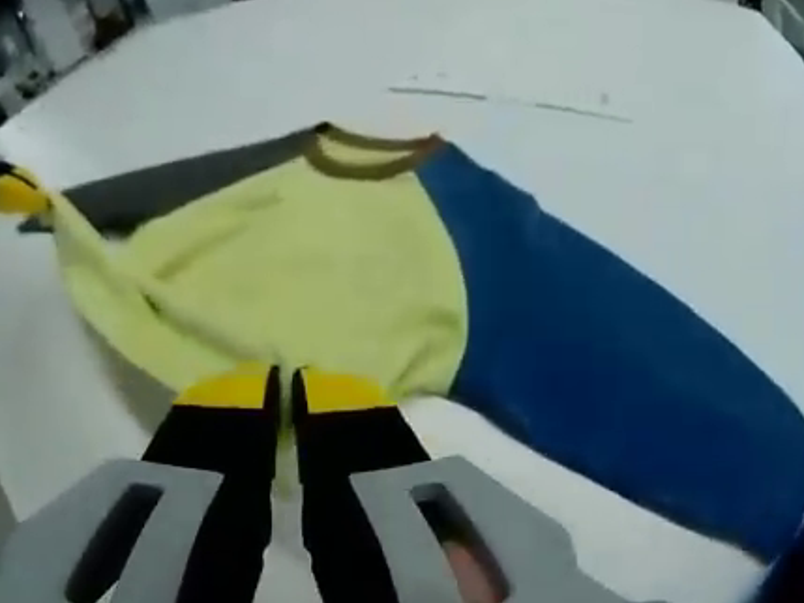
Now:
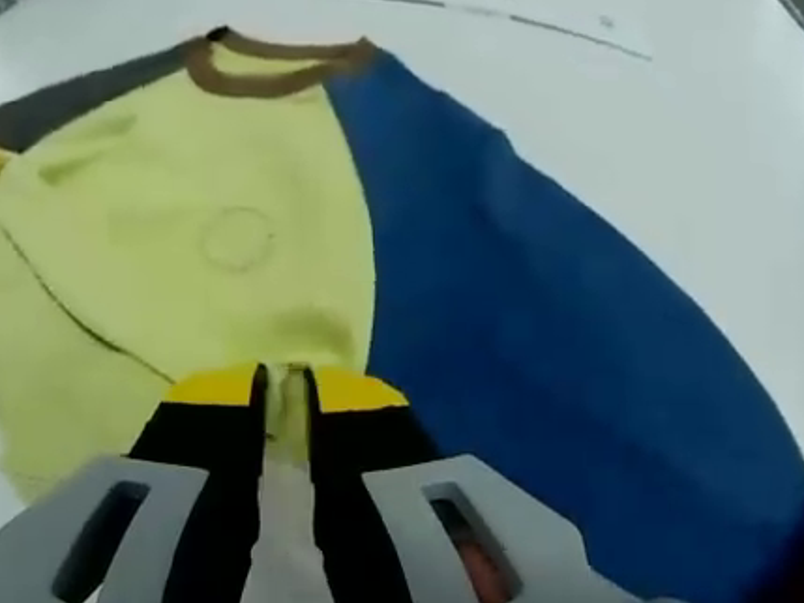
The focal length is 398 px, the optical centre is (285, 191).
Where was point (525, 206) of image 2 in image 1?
[549, 241]
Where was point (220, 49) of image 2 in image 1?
[325, 140]
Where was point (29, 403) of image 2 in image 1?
hidden
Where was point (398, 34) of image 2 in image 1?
[457, 127]
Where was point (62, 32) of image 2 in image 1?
[148, 111]
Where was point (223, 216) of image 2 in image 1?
[364, 262]
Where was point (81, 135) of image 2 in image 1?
[221, 208]
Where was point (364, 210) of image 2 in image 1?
[454, 252]
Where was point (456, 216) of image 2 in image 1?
[508, 251]
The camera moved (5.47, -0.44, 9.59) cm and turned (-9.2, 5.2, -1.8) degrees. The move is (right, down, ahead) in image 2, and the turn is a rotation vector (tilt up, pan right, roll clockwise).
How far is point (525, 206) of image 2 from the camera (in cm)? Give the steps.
Same point in image 1: (549, 241)
Lens distortion: too large to triangulate
Estimated depth ~ 13.8 cm
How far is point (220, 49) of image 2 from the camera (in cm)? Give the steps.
Same point in image 1: (325, 140)
Lens distortion: too large to triangulate
Estimated depth ~ 28.4 cm
